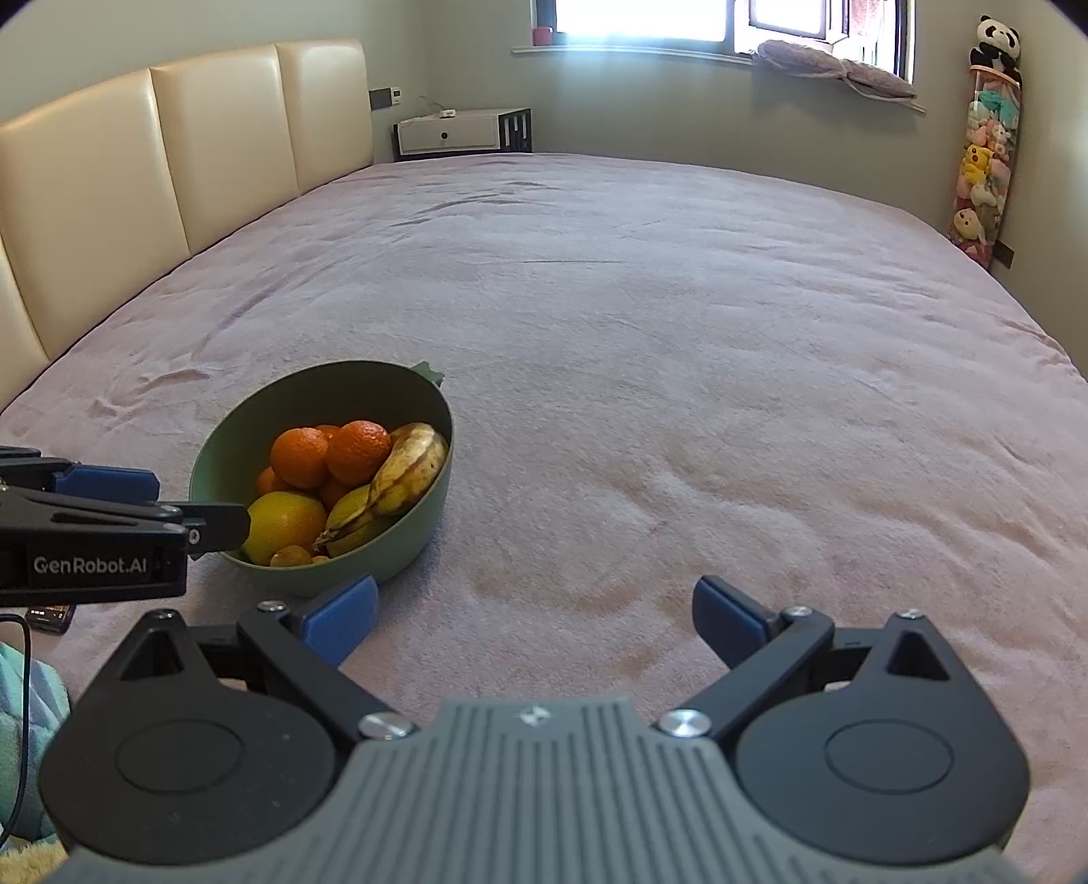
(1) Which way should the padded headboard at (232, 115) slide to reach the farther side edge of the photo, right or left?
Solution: Right.
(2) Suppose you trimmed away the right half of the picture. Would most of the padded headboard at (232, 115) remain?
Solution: Yes.
